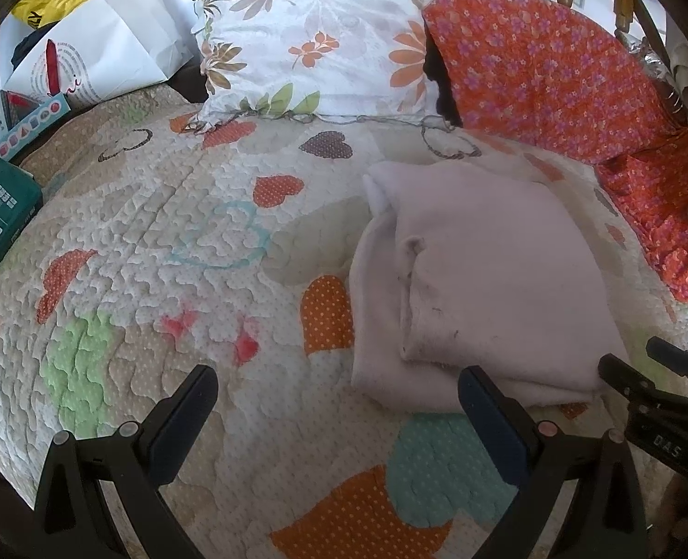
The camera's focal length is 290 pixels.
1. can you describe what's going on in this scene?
a pale pink piece of soft fabric is lying on a quilted bed cover with a heart pattern, with black gripper fingers in the foreground. a white pillow with flowers and leaves and some red flowered fabric are at the back. there's also a white bag and a few other items off to the left.
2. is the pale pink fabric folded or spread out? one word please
folded
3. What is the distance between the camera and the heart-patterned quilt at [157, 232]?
It's about 23.3 centimeters away.
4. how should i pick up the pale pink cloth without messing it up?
grip all the layers together, lift gently
